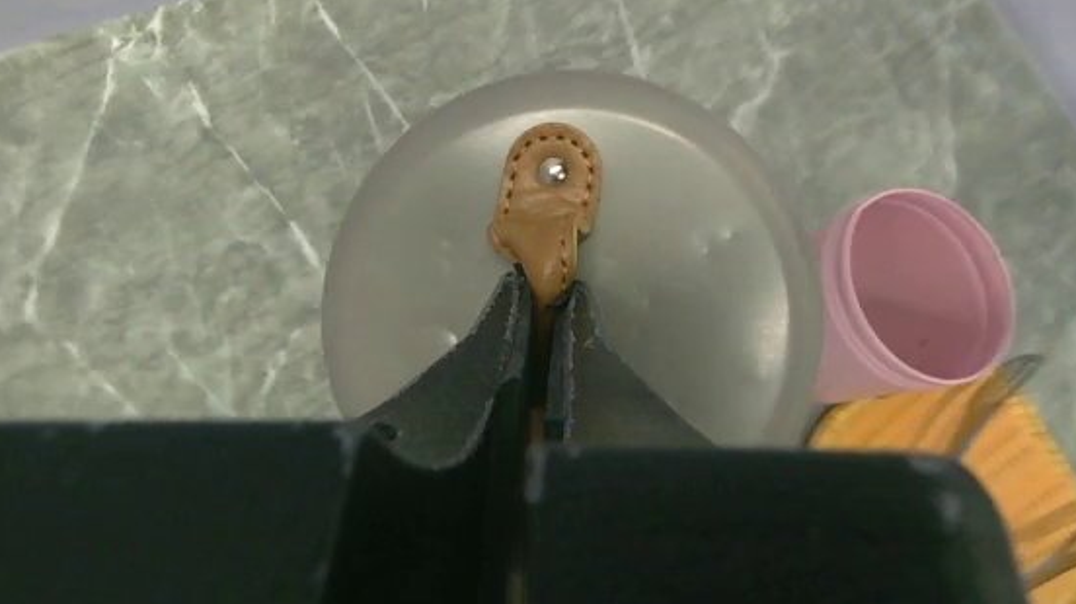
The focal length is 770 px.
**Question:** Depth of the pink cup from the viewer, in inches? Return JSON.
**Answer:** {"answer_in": 18.5}

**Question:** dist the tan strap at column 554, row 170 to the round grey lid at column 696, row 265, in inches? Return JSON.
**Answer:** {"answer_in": 1.3}

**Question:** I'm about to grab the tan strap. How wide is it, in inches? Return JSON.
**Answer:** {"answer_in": 0.7}

